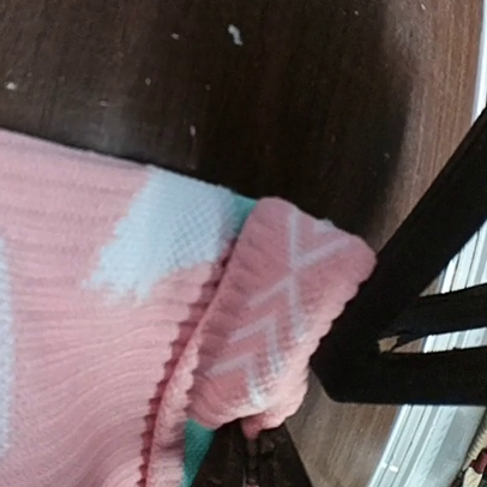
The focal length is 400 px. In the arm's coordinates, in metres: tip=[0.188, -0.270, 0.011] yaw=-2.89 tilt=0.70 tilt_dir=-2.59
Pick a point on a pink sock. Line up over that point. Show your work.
Pink sock: at (64, 305)
Going straight down, the gripper lands at: (224, 415)
Offset right in the picture ~ -0.037 m
Offset up in the picture ~ 0.046 m
Picture right, in the arm's axes = (cos(yaw), sin(yaw)) = (cos(-2.89), sin(-2.89)) = (-0.969, -0.249)
Picture up, in the arm's axes = (-sin(yaw), cos(yaw)) = (0.249, -0.969)
Move = offset right * picture right + offset up * picture up = -0.037 * (-0.969, -0.249) + 0.046 * (0.249, -0.969) = (0.047, -0.035) m
Goal = tip + move = (0.188, -0.270) + (0.047, -0.035) = (0.235, -0.305) m
Distance to move = sqrt(0.047**2 + (-0.035)**2) = 0.059 m
Already lined up (within 0.02 m)? 0.059 >= 0.02, so no
